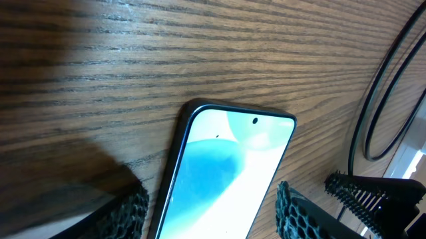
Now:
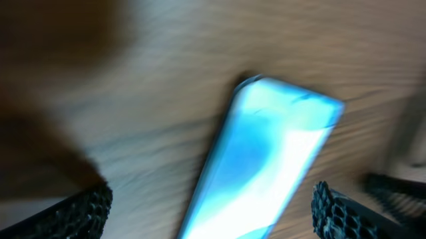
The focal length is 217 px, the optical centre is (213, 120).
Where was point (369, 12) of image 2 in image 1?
[313, 28]
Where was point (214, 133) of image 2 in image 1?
[168, 165]
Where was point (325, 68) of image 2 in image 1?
[277, 84]
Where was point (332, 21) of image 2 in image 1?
[279, 39]
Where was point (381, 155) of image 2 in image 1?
[340, 155]
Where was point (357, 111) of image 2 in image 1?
[314, 119]
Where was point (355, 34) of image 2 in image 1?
[303, 49]
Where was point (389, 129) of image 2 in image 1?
[344, 132]
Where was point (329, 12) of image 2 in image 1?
[275, 30]
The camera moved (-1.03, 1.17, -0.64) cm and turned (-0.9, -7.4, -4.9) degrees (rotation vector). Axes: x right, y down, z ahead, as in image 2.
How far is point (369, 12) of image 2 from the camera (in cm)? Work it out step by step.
Match in image 1: (313, 28)
Lens distortion: small
With the camera's turn undone = (313, 28) rotated by (0.9, 7.4, 4.9) degrees = (359, 28)
Parallax in y = 28 - 12 = 16 px
Pixels from centre = 28 - 120 = -92 px
Depth = (focal length * move down - pixels from centre * move ahead) / parallax = (217 * 1.17 - (-92) * (-0.64)) / 16 = (253.89 - 58.88) / 16 = 195.01 / 16 = 12.2 cm
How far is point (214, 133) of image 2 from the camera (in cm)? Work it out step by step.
Match in image 1: (168, 165)
Lens distortion: small
With the camera's turn undone = (168, 165) rotated by (0.9, 7.4, 4.9) degrees = (193, 158)
Parallax in y = 158 - 133 = 25 px
Pixels from centre = 158 - 120 = 38 px
Depth = (focal length * move down - pixels from centre * move ahead) / parallax = (217 * 1.17 - 38 * (-0.64)) / 25 = (253.89 - (-24.32)) / 25 = 278.21 / 25 = 11.1 cm
